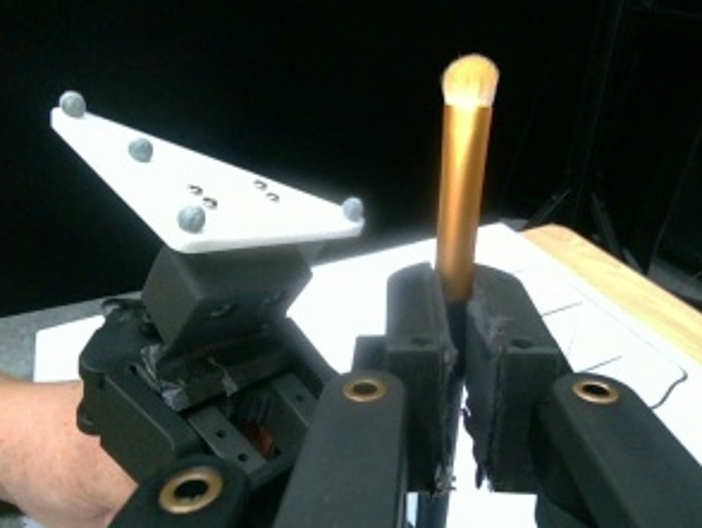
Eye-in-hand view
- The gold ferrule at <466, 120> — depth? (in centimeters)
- 8.0cm
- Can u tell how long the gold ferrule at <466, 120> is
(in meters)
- 0.033m
